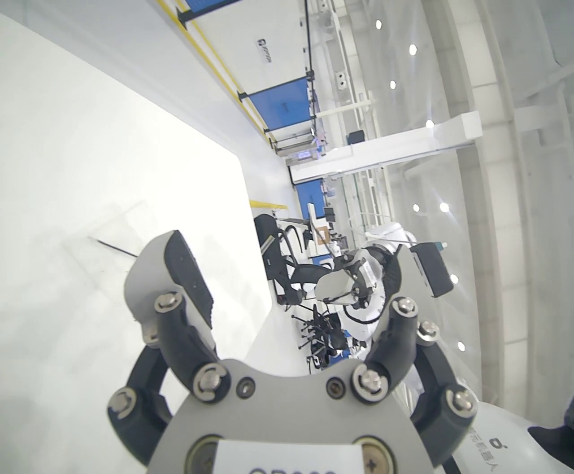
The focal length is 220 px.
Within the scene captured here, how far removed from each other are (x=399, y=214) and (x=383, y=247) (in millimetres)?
5987

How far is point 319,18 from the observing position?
13.444 feet

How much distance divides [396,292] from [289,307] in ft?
11.961

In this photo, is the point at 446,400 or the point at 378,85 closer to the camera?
the point at 446,400

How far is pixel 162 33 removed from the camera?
57.87 inches

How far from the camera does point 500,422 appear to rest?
0.323 meters

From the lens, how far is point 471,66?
3.275 metres

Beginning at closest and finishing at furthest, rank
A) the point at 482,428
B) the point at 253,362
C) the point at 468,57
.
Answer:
the point at 482,428
the point at 253,362
the point at 468,57

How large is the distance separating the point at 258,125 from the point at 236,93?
0.882 metres

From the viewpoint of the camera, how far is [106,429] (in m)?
0.206

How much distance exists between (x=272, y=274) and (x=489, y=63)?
5.040 meters

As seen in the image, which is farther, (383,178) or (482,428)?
(383,178)

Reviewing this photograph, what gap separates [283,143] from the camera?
4784mm

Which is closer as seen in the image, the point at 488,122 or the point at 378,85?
the point at 488,122

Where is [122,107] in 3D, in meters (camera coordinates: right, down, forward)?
(-0.264, -0.201, 0.316)

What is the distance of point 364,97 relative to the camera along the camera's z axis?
494.2 cm

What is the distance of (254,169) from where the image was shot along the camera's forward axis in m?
3.177

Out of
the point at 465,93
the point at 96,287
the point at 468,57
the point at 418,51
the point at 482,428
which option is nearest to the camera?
the point at 96,287

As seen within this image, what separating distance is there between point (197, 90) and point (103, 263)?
7.280 feet

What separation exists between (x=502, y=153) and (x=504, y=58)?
1.490m

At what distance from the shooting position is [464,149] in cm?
404.5

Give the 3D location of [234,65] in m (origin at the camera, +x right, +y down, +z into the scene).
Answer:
(-0.678, -2.013, 2.430)

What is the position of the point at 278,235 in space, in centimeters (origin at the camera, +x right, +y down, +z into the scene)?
(-10.2, -1.2, 168.7)
